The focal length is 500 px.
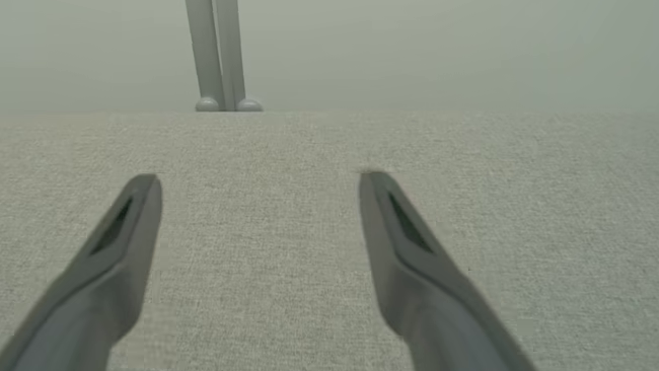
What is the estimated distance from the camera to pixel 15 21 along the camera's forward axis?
2.265 feet

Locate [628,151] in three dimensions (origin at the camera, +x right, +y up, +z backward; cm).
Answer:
(21.8, 2.7, -40.9)

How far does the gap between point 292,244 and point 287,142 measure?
0.13 m

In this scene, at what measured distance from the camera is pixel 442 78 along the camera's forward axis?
2.417 feet

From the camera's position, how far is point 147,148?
0.40 metres

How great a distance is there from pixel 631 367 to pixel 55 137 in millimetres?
430

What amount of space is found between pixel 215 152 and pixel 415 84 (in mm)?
423

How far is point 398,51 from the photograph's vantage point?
713mm

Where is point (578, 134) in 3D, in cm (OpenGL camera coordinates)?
(19.4, 4.2, -43.0)

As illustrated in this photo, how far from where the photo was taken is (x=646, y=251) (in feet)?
1.04

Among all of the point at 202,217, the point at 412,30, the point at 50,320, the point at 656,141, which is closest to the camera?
the point at 50,320

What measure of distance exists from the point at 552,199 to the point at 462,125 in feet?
0.36

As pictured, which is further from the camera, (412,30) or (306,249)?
(412,30)

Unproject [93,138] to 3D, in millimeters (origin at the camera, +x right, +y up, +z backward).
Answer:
(-205, 41, -414)

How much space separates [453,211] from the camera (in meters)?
0.34

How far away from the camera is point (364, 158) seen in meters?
0.39

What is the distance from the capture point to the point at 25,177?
0.36 meters

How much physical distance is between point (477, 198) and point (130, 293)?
0.978 feet

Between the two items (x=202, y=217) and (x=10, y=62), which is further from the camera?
(x=10, y=62)

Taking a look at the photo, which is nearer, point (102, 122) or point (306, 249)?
point (306, 249)

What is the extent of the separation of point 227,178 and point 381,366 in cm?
17.3

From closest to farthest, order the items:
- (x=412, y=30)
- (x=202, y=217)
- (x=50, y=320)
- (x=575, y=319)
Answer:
(x=50, y=320), (x=575, y=319), (x=202, y=217), (x=412, y=30)

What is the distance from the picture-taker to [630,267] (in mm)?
305
